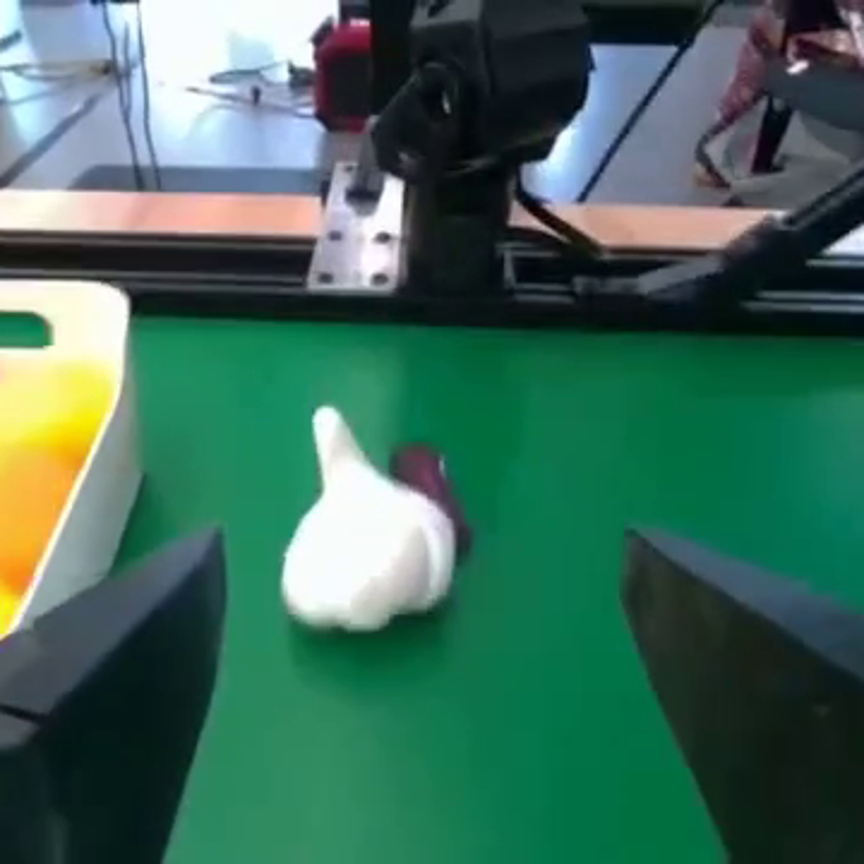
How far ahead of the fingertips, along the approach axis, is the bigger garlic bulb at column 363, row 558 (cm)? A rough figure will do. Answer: 14
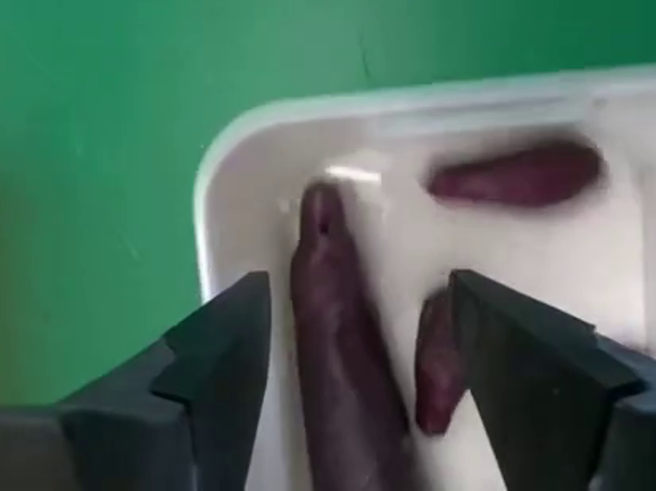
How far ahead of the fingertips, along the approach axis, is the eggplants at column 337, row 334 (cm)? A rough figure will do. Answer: 6
